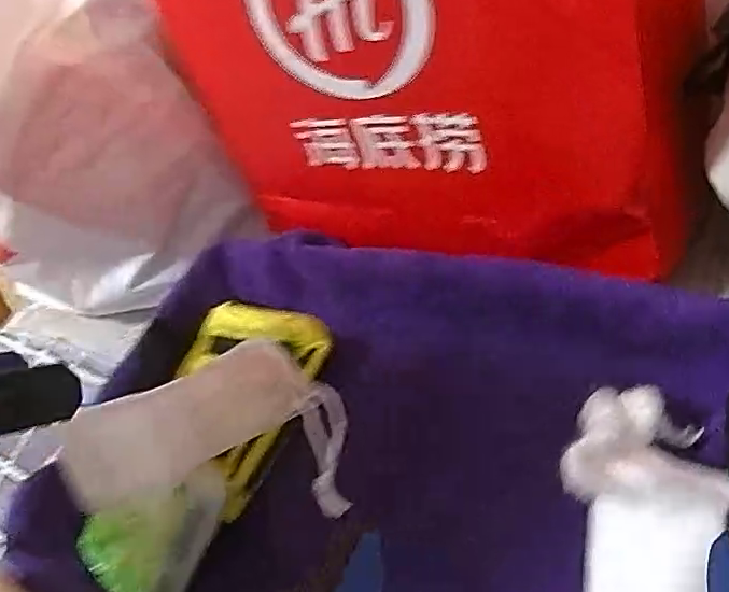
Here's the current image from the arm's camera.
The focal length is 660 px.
Operator: Can you tell how far point (54, 263) is from the camera? Answer in a sentence.
Robot: It's about 0.375 metres away.
Operator: So how far is point (166, 333) from point (30, 55)? Tell me briefly.
Robot: Just about 0.170 metres.
Operator: what is distance of point (166, 333) to the camera
Tell me briefly.
Robot: Maybe 0.339 metres.
